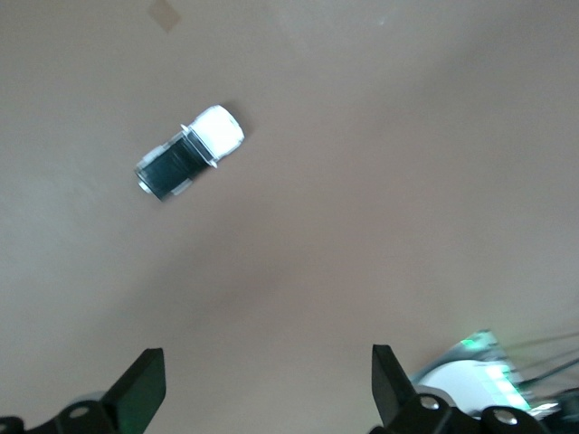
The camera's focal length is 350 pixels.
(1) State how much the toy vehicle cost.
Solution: I can't tell its price from the photo.
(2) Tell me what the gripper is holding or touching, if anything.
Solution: The gripper isn't holding or touching anything.
(3) Could you estimate how far the spot at pixel (261, 237) is from the camera (centimeters)? Digits only.
Solution: 47.8
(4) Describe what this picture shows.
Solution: A small white and black toy vehicle sits on a plain beige-grey surface, with two dark gripper fingers at the bottom edge and a white, shiny object with green light on it in the lower right corner.
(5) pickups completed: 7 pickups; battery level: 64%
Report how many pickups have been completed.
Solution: 7 pickups
(6) Tell me how far into the scene the toy at (190, 165) sits, measured from the camera. I need it in centimeters. Digits only.
Solution: 39.8
